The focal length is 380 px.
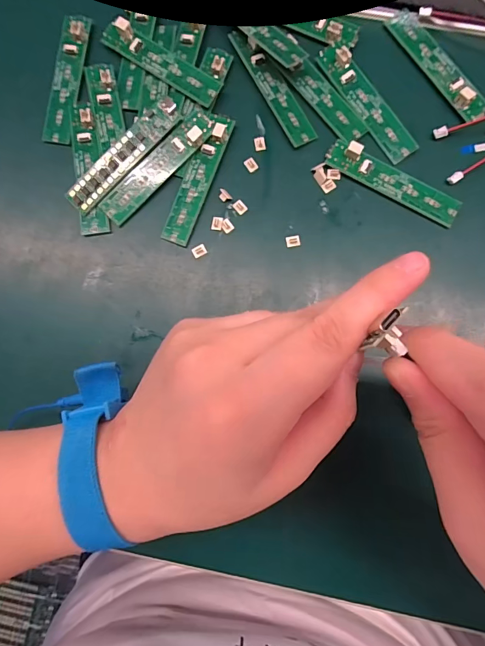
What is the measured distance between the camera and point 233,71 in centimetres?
24.0

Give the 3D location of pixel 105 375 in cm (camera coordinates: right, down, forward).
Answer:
(-6.3, 2.4, 17.3)

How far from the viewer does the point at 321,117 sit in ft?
0.763

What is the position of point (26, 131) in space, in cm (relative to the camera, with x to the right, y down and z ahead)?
(-13.7, -12.1, 23.9)

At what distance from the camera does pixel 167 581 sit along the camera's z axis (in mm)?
256

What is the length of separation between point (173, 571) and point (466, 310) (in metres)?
0.260

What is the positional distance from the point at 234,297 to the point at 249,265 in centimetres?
2.2

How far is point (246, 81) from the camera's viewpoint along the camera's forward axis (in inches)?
9.41

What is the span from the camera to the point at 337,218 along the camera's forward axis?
23.0 cm

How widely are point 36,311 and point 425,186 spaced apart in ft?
0.816

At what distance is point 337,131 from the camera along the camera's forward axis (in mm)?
232

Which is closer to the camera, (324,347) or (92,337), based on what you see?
(324,347)

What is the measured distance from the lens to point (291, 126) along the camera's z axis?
232mm

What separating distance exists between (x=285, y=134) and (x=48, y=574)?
2.029 ft

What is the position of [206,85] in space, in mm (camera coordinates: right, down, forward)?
(-22, -144, 230)

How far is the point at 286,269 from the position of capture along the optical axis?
0.226 m

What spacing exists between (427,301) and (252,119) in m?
0.155

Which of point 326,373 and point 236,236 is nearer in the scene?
point 326,373

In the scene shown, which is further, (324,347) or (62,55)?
(62,55)

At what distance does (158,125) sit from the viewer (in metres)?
0.223

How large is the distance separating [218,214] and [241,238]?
0.020 meters
